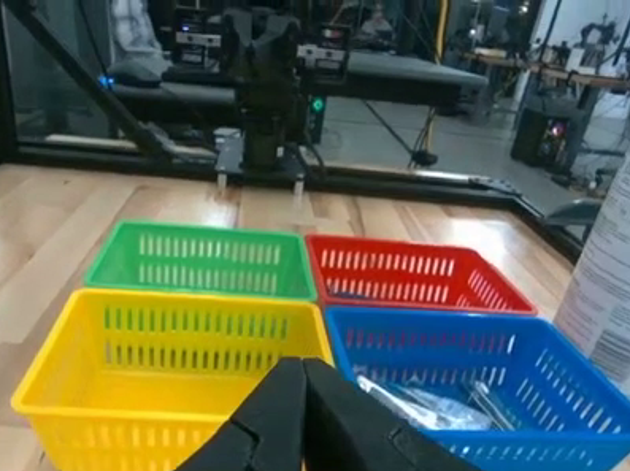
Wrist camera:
If the robot picked up the green tray at (x=157, y=256), it would carry it to the blue tray at (x=440, y=351) by moving it to the right in the frame.
Direction to move the gripper sideways, toward the yellow tray at (x=154, y=359): left.
Toward the blue tray at (x=440, y=351), the green tray at (x=157, y=256) must move in the image in this vertical direction: down.
Vertical direction in the photo, the yellow tray at (x=154, y=359) to the green tray at (x=157, y=256): up.
